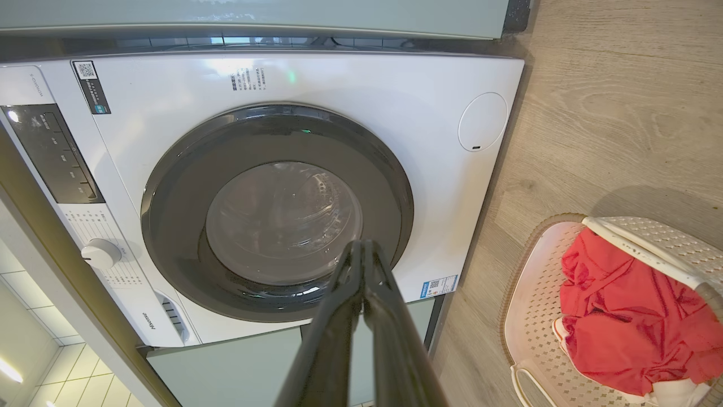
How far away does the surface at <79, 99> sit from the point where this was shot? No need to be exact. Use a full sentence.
From the viewpoint of this photo, the surface at <79, 99> is 38 centimetres away.
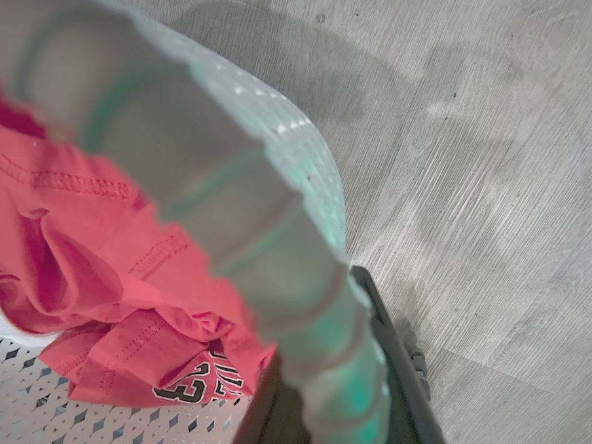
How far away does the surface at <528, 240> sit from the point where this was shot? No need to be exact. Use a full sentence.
From the viewpoint of this photo, the surface at <528, 240> is 37 centimetres away.
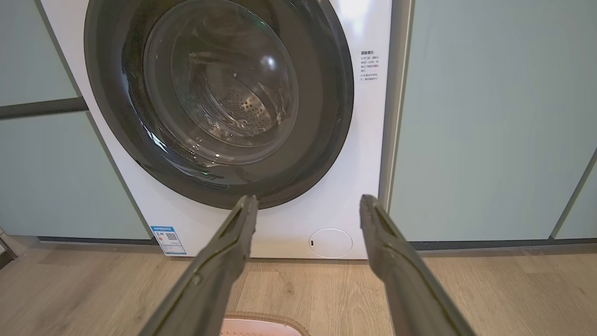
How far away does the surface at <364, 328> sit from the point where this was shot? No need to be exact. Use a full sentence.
From the viewpoint of this photo, the surface at <364, 328> is 57 centimetres away.
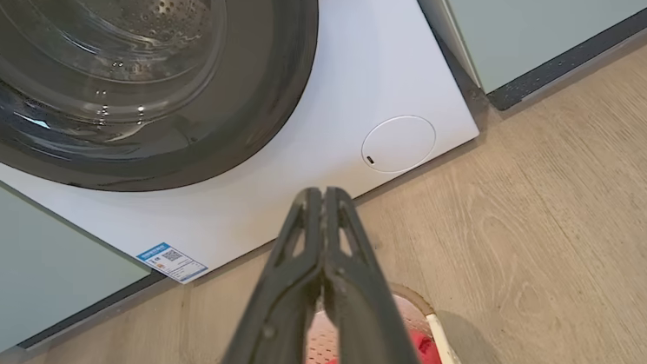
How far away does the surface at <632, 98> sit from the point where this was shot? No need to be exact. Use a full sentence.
From the viewpoint of this photo, the surface at <632, 98> is 58 centimetres away.
